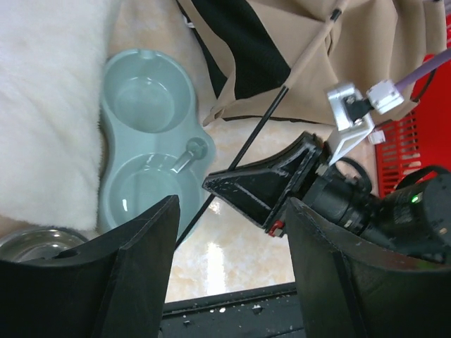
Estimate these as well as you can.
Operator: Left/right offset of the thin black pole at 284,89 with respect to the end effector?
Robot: About 53 mm right.
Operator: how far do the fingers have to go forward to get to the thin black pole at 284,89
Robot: 158 mm forward.
